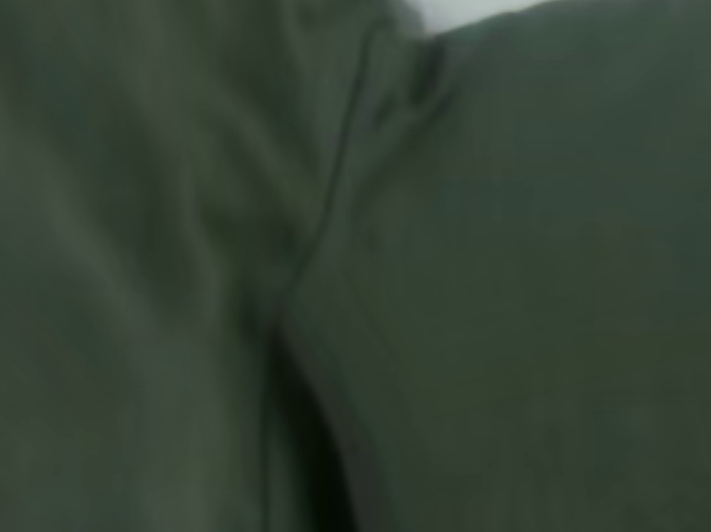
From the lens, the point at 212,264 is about 26 centimetres away.
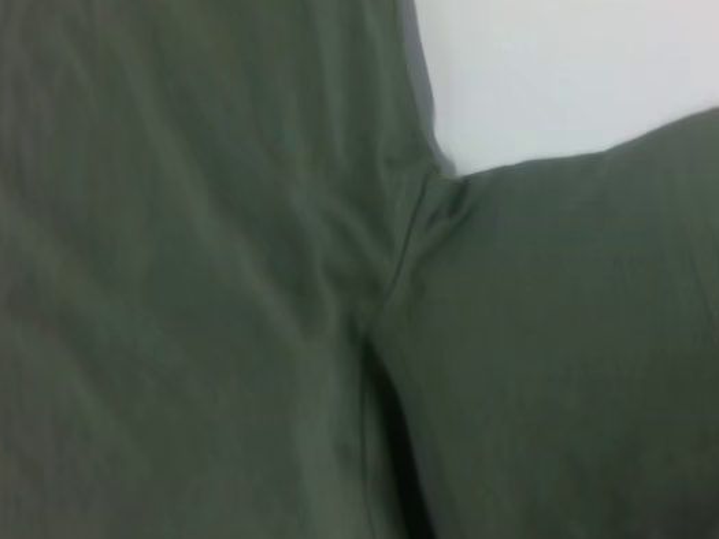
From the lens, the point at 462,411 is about 23 centimetres away.
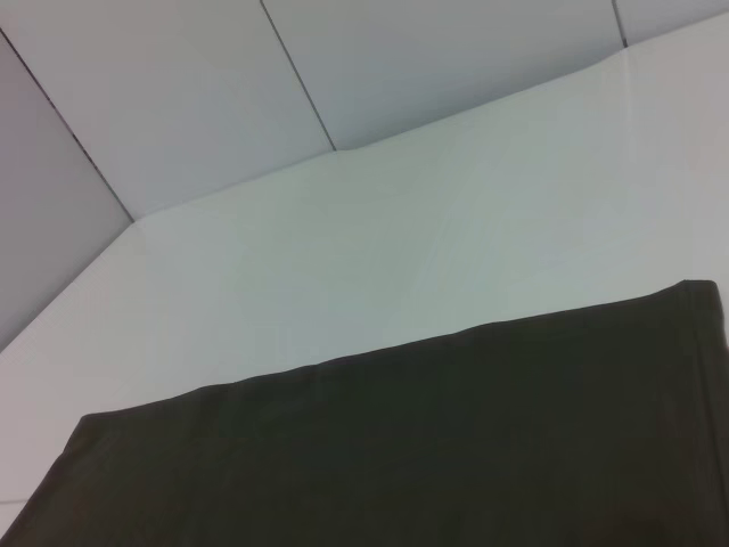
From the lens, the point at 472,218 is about 61 centimetres away.
